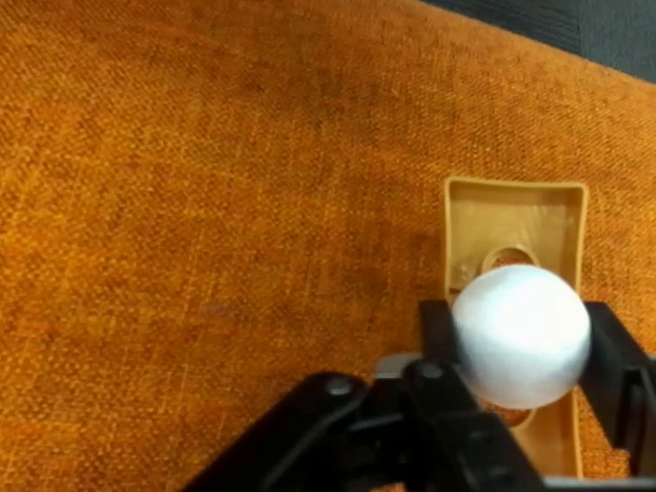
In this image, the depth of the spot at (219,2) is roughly 0.223 metres.
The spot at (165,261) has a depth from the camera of 0.188 metres.
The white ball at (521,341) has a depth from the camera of 0.139 metres.
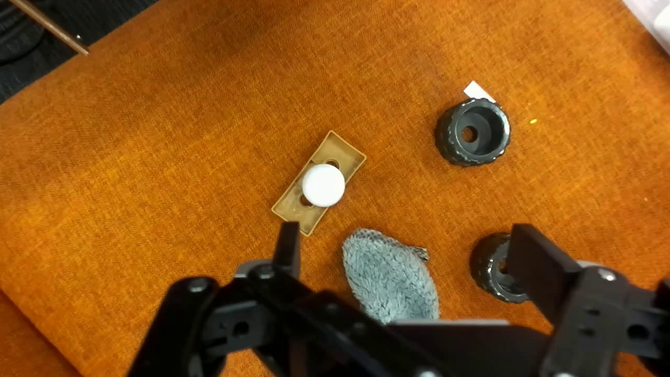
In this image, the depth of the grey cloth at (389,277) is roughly 0.321 metres.
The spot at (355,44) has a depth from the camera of 0.358 metres.
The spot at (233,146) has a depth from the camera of 0.348 metres.
